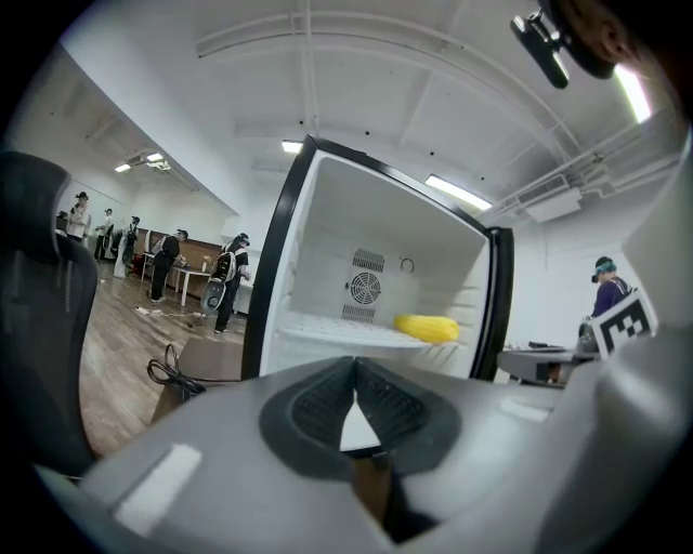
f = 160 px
Calculate the distance from the spot at pixel (364, 281) to the corn at (427, 327).
19.6 cm.
Calculate the distance from the spot at pixel (414, 155) to the spot at pixel (447, 382).
319.4 cm.
Calculate the distance from the spot at pixel (429, 314) to the spot at pixel (251, 152).
398.7 cm.
Calculate the distance from the spot at pixel (389, 167) to the spot at pixel (482, 171).
334.8 cm.
